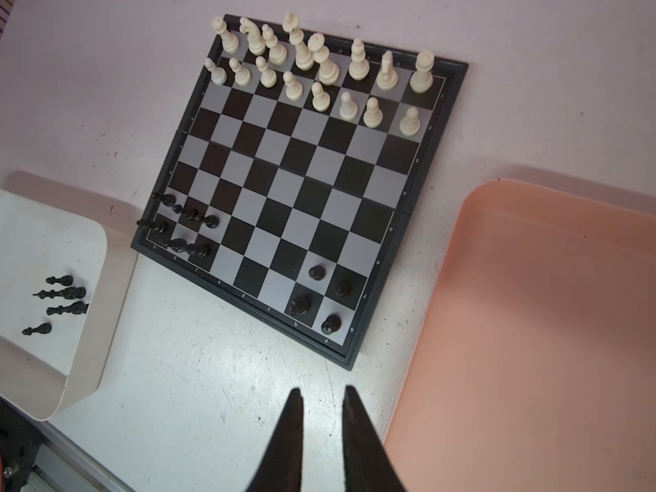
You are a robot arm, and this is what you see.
Would you say the surface at [316, 117] lies more than 46 cm from where the camera is?
no
What's the distance from my viewpoint to the surface at [534, 26]?
around 23.8 cm
From the camera's viewpoint, is the surface at [219, 58] closer in than the surface at [537, 255]?
no
What's the camera's distance to the surface at [272, 131]?
around 25.8 cm
